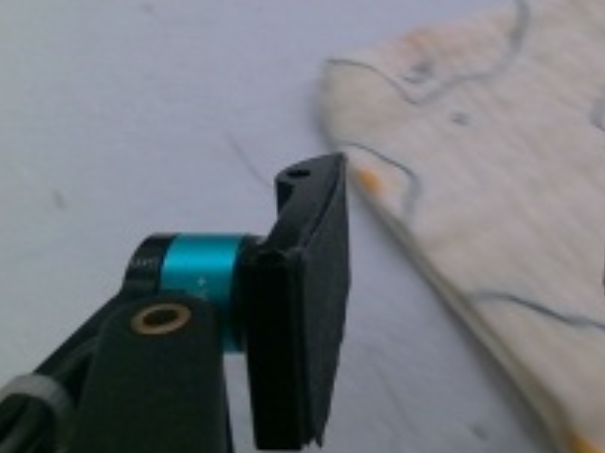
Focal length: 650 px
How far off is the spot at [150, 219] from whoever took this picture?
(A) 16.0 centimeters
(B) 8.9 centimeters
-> A
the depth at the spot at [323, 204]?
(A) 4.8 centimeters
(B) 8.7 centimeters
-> B
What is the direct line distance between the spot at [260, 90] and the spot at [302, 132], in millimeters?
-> 19 millimeters
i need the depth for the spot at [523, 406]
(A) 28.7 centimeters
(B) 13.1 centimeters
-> B
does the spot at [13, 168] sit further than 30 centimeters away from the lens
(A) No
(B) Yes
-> A
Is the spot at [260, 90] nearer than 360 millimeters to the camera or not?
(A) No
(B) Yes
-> B
